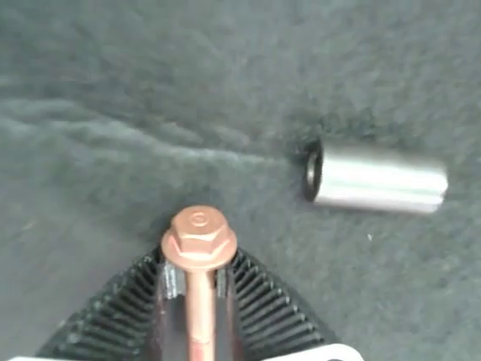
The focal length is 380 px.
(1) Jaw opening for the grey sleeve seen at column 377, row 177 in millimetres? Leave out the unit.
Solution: 18
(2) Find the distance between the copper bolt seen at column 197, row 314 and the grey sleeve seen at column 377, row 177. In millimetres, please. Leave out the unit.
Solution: 70
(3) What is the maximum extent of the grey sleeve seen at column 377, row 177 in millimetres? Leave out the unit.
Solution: 39
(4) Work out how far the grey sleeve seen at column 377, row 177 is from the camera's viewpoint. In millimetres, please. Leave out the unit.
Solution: 106
